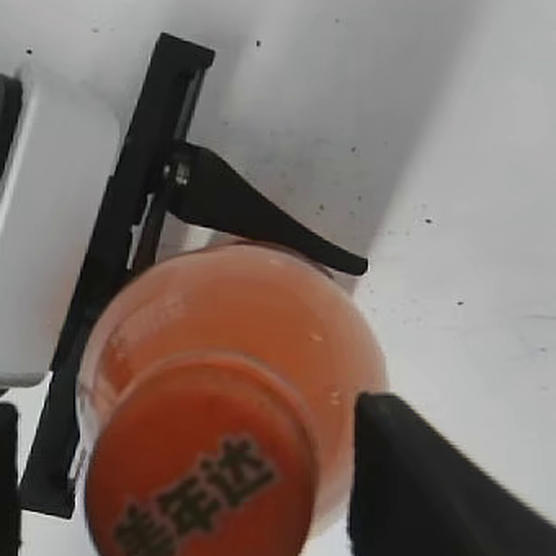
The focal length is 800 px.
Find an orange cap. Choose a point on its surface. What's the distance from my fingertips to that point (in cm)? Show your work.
Where the fingertips would meet: pixel (187, 458), depth ≈ 12.1 cm
Orange cap: pixel (200, 481), depth ≈ 9.3 cm
Forward = object depth - fingertip depth = 9.3 - 12.1 = -2.8 cm
Right of the fingertips ≈ 0.2 cm
Down from the fingertips ≈ -0.3 cm
Distance = √(forward² + right² + down²) = √((-2.8)² + 0.2² + (-0.3)²) = 2.8 cm
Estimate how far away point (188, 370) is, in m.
0.095
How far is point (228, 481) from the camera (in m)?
0.094
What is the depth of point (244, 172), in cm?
32.6
